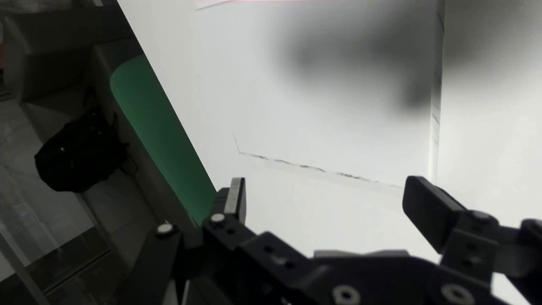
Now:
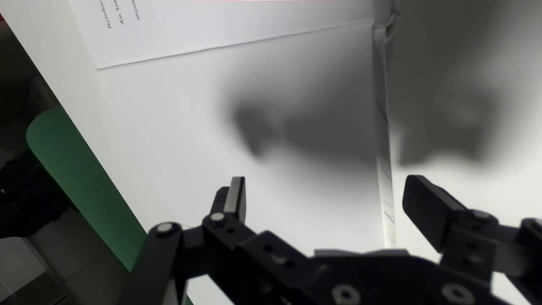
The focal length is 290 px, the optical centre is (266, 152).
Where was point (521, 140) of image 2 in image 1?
out of view
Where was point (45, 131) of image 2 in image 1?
[126, 79]
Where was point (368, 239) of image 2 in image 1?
[416, 142]
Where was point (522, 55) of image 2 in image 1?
out of view
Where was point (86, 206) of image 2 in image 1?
[153, 148]
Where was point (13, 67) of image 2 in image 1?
[78, 36]
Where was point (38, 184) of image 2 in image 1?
[91, 145]
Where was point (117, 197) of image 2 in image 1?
[179, 141]
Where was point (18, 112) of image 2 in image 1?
[77, 80]
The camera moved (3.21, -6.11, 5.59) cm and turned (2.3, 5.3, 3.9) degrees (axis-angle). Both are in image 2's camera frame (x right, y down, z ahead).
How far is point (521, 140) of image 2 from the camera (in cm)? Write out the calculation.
Same point in image 1: out of view, so can't triangulate
Estimated depth: about 13.9 cm
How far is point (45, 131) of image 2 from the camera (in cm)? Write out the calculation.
Same point in image 1: (126, 79)
Lens distortion: small
Corrected for the turn = (126, 79) rotated by (-2.3, -5.3, -3.9) degrees = (88, 99)
Disparity in x = 88 - 45 = 43 px
Pixels from centre = 88 - 266 = -178 px
Depth = (focal length * move right - pixels from centre * move ahead) / disparity = (290 * 3.21 - (-178) * 5.59) / 43 = (930.9 - (-995.02)) / 43 = 1925.92 / 43 = 44.8 cm
